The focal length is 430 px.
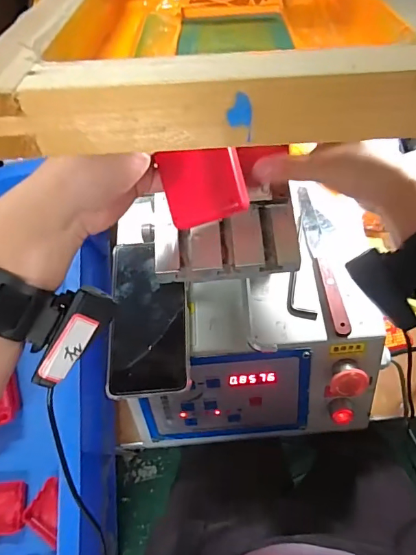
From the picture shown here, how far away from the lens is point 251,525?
0.483 meters

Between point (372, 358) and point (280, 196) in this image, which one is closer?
point (280, 196)

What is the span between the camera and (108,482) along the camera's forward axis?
0.520 metres

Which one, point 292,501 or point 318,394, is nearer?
point 318,394

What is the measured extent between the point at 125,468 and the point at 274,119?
1200 millimetres

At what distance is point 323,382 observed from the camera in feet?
1.482

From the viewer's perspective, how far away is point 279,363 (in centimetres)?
43.9

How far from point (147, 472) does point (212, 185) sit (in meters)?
1.073

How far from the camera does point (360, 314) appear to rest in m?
0.426

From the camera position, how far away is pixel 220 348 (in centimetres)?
42.8

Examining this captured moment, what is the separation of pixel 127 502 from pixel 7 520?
0.699 meters

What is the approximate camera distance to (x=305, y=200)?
1.606ft

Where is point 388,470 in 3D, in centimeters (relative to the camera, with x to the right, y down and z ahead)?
(25.0, 26.7, 55.0)

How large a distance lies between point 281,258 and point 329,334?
11.9 centimetres

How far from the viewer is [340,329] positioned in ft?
1.332

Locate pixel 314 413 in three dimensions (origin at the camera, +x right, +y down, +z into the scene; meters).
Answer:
(0.127, 0.160, 0.481)

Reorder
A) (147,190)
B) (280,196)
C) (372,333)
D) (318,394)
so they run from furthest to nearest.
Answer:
(318,394) > (372,333) > (280,196) > (147,190)

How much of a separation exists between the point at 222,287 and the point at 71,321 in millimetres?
201

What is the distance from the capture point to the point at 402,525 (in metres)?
0.460

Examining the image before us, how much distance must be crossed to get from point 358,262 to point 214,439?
294 mm

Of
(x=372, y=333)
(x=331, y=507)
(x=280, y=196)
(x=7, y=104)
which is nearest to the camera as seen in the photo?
(x=7, y=104)

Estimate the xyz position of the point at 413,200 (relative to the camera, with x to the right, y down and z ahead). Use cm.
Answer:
(14.7, -5.3, 29.3)

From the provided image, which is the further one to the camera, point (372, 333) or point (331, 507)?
point (331, 507)
